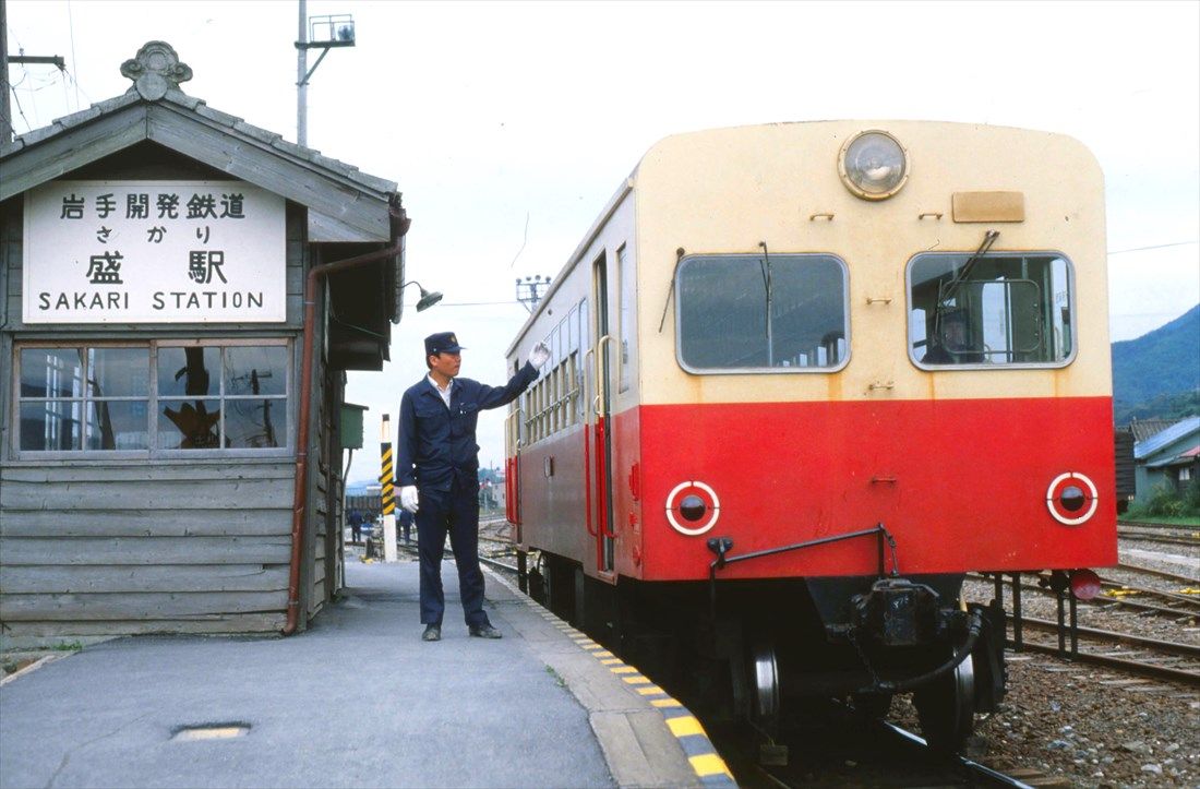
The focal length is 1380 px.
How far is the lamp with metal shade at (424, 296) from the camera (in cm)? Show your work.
Opposite edges: (408, 280), (424, 311)
Physical size ≈ 29.6 cm
Apparent size = √((424 − 408)² + (311 − 280)²) = 35 px
Distance = focal length × physical size / apparent size = 1380 × 29.6 / 35 = 1167.1 cm
